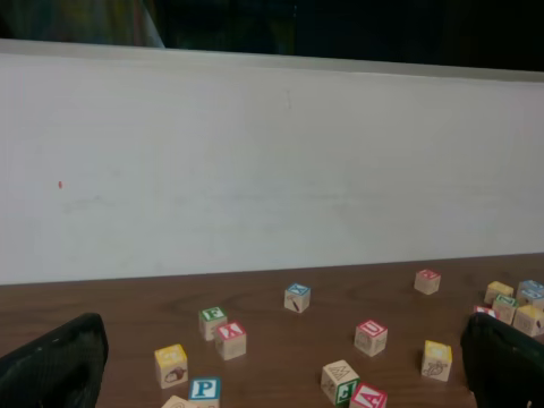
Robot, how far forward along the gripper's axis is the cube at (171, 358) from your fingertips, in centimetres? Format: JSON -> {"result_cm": 22.2}
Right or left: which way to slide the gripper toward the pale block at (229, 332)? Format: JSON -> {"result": "left"}
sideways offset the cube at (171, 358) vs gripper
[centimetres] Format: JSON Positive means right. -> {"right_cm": -12.3}
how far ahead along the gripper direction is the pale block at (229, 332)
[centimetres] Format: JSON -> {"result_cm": 27.1}
